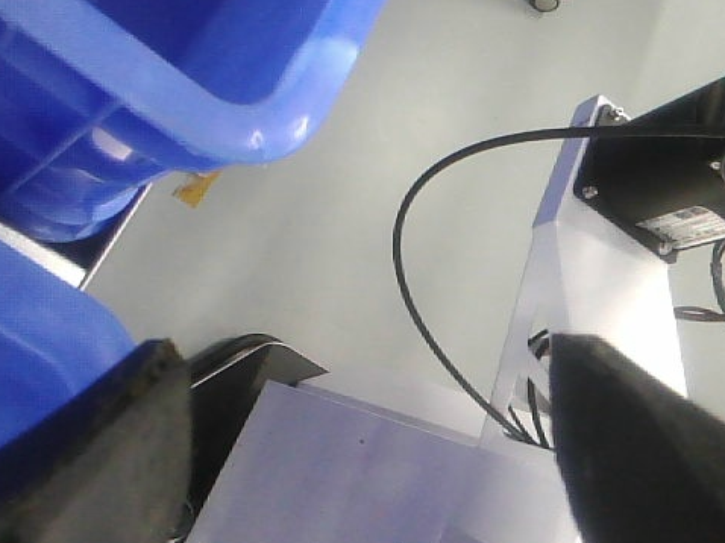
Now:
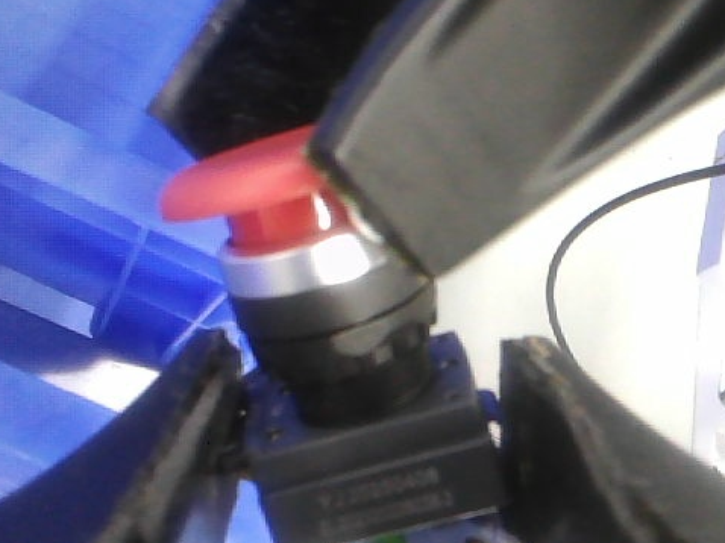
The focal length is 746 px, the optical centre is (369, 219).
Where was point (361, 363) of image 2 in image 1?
moved
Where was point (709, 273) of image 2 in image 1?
[543, 229]
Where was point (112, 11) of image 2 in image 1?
out of view
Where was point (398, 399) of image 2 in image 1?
on the gripper
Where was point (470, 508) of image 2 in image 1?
on the gripper
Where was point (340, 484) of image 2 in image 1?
on the gripper
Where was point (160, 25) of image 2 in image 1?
out of view
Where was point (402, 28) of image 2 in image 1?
out of view
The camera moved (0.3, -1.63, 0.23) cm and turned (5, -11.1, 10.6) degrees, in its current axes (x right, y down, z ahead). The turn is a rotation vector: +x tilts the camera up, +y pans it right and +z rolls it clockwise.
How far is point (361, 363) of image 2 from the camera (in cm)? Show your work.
Match in image 1: it moved, so can't triangulate
Depth ≈ 9.9 cm
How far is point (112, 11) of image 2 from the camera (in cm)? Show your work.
Match in image 1: out of view, so can't triangulate
Depth ≈ 37.3 cm
